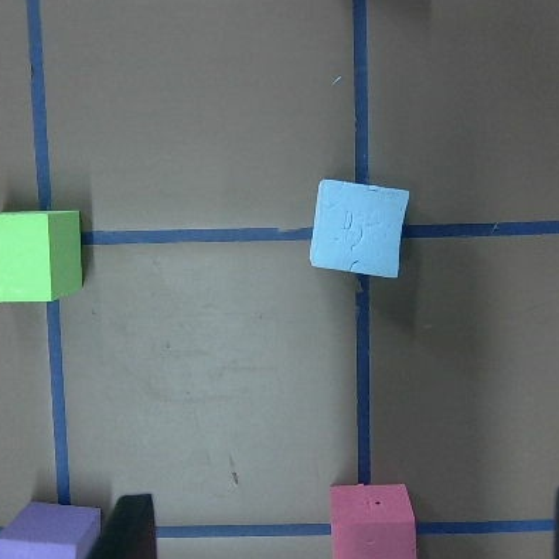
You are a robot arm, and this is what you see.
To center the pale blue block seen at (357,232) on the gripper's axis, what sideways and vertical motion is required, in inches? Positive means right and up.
0.9, 2.0
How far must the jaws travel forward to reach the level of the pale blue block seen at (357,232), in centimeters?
28.8
